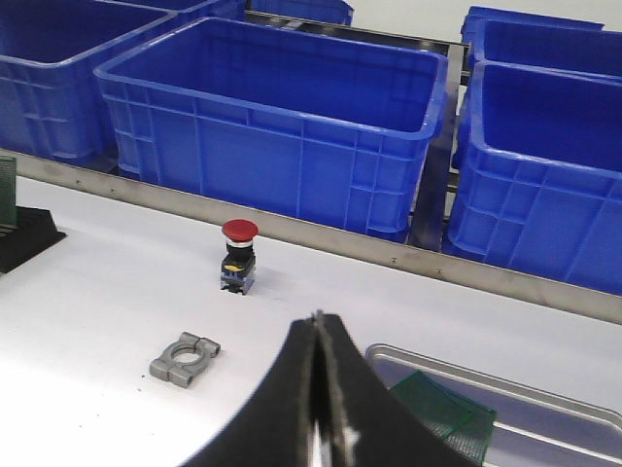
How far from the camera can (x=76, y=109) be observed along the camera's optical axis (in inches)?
26.06

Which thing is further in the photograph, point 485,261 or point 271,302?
point 485,261

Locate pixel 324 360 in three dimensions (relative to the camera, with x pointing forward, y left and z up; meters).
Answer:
(0.091, -0.003, -0.026)

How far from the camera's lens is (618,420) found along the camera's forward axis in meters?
0.42

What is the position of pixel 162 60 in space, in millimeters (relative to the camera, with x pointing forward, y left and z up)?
(731, 220, 245)

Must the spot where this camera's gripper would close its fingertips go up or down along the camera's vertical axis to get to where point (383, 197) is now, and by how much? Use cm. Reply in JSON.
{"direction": "up", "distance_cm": 6.1}

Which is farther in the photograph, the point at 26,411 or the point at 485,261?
the point at 485,261

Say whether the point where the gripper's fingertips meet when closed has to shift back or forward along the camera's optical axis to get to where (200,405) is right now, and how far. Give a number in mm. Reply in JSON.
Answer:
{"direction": "forward", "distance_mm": 281}

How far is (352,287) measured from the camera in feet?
1.86

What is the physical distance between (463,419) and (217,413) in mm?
206

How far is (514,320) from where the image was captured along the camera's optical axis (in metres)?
0.55

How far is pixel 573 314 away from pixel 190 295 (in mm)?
442

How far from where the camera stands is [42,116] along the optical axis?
66.3cm

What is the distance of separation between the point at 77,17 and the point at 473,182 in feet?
2.60

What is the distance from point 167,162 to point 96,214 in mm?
117

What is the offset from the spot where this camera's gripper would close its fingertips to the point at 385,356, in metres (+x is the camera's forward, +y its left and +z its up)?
(0.351, -0.072, -0.099)

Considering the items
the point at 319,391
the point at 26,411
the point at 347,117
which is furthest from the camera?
the point at 347,117

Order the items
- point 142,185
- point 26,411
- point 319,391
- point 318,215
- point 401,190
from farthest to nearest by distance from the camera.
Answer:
point 142,185, point 318,215, point 401,190, point 26,411, point 319,391

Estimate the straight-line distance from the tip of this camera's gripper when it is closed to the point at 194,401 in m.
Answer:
0.32

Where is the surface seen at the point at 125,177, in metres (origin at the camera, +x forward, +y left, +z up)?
(0.686, 0.260, 0.064)

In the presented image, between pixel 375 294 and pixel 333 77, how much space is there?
0.42 m

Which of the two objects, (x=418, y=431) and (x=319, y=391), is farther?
(x=319, y=391)

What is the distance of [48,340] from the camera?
44.2cm

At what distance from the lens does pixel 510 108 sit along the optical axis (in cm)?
76.9

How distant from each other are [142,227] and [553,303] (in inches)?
20.53

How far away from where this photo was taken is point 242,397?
409mm

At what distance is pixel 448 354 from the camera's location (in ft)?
1.59
